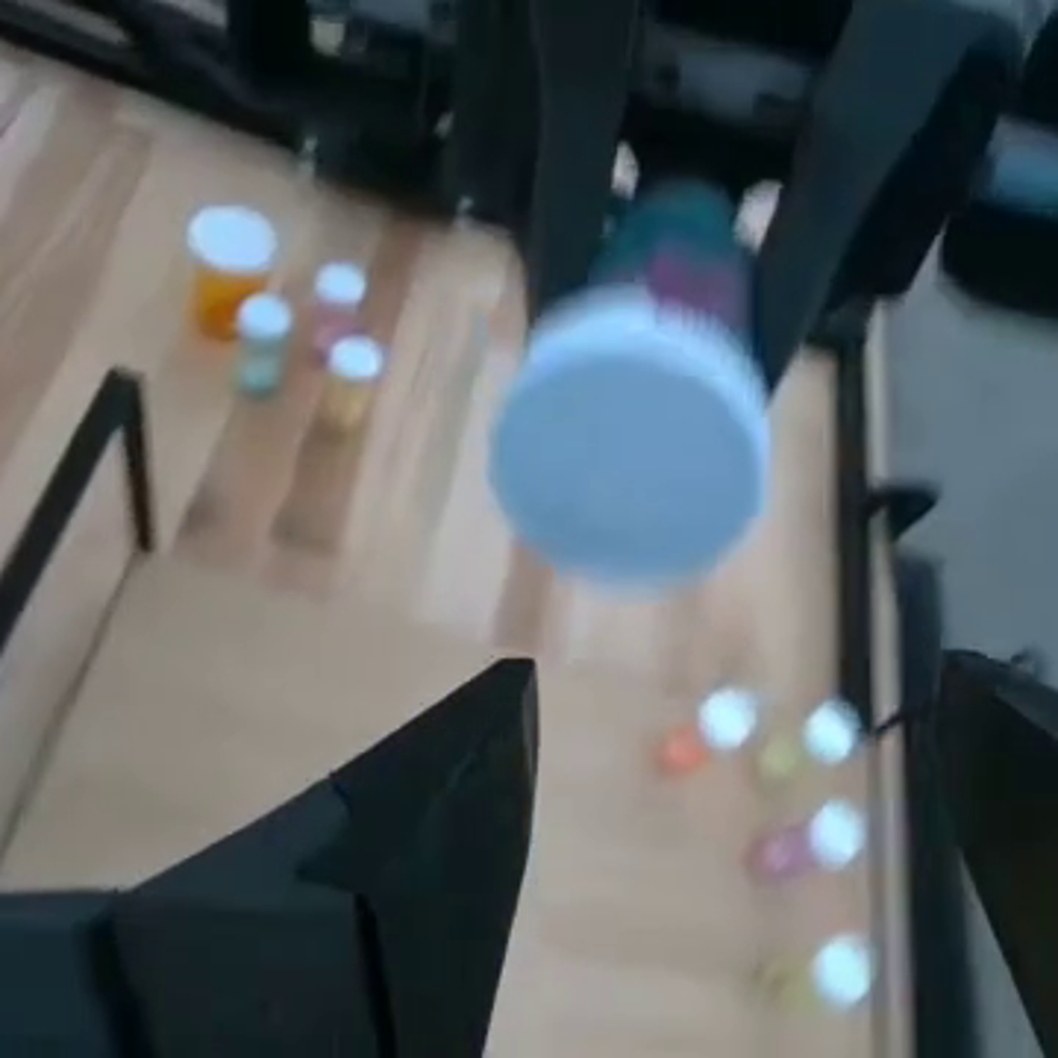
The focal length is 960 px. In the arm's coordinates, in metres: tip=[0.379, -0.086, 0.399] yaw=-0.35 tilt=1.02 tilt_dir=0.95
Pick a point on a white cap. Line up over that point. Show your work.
White cap: at (630, 430)
Going straight down, the gripper lands at: (305, 1047)
Offset right in the picture ≈ -0.026 m (as if seen from straight overhead; perspective puts the point's pixel right of the landing spot)
Offset up in the picture ≈ 0.010 m
Picture right, in the arm's axes = (cos(yaw), sin(yaw)) = (cos(-0.35), sin(-0.35)) = (0.939, -0.343)
Picture up, in the arm's axes = (-sin(yaw), cos(yaw)) = (0.343, 0.939)
Move = offset right · picture right + offset up · picture up = -0.026 · (0.939, -0.343) + 0.010 · (0.343, 0.939) = (-0.021, 0.018) m
New position = tip + move = (0.379, -0.086) + (-0.021, 0.018) = (0.358, -0.068) m
Length of the move = √((-0.021)² + 0.018²) = 0.028 m
Lined up before the move (within 0.02 m)? 0.028 ≥ 0.02, so no
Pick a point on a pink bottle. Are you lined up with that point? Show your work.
Pink bottle: at (815, 847)
Going straight down, the gripper lands at: (305, 1047)
Offset right in the picture ≈ 0.199 m
Offset up in the picture ≈ 0.083 m
Picture right, in the arm's axes = (cos(yaw), sin(yaw)) = (cos(-0.35), sin(-0.35)) = (0.939, -0.343)
Picture up, in the arm's axes = (-sin(yaw), cos(yaw)) = (0.343, 0.939)
Move = offset right · picture right + offset up · picture up = 0.199 · (0.939, -0.343) + 0.083 · (0.343, 0.939) = (0.215, 0.010) m
New position = tip + move = (0.379, -0.086) + (0.215, 0.010) = (0.594, -0.076) m
Length of the move = √(0.215² + 0.010²) = 0.215 m
Lined up (within 0.02 m)? 0.215 ≥ 0.02, so no
